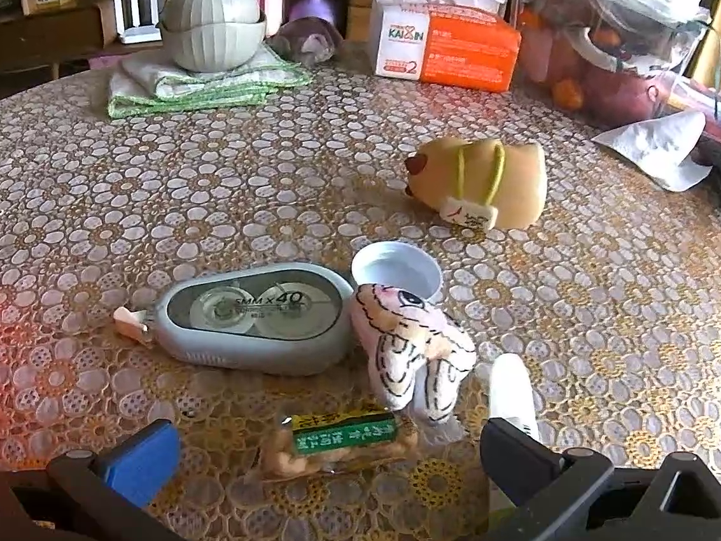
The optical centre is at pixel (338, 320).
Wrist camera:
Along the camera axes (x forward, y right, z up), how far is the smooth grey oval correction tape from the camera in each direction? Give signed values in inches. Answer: (7.0, -1.1, -0.1)
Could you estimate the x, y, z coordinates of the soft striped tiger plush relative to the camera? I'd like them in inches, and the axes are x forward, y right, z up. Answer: (5.9, 1.0, -0.5)
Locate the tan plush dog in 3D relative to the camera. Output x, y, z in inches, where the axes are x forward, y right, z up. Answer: (8.5, 3.0, 2.4)
